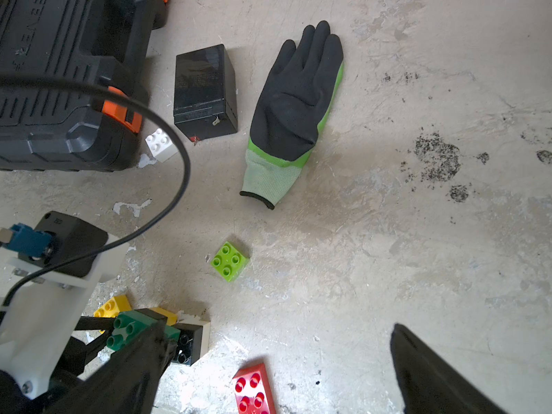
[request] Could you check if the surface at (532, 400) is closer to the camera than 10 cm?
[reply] No.
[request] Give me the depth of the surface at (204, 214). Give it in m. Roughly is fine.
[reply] 0.31 m.
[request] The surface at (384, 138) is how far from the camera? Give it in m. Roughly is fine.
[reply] 0.29 m.
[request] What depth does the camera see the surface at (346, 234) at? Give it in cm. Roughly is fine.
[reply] 27 cm.
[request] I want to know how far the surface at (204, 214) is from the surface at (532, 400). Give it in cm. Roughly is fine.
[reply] 37 cm.
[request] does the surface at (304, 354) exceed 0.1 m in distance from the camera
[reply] Yes.
